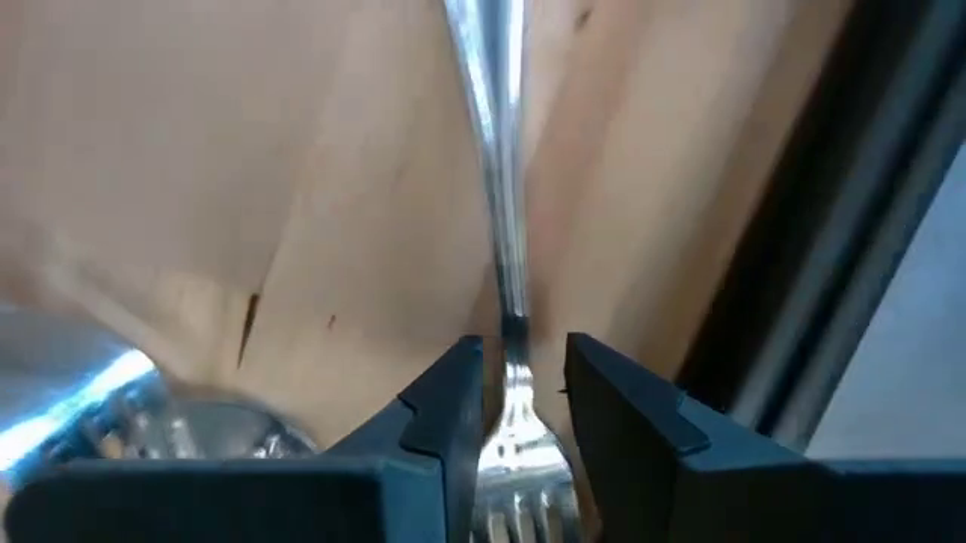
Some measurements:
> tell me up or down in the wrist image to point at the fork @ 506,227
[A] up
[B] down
[A]
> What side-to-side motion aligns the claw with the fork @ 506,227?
0.5 centimeters left
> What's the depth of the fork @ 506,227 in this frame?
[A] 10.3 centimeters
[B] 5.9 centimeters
[A]
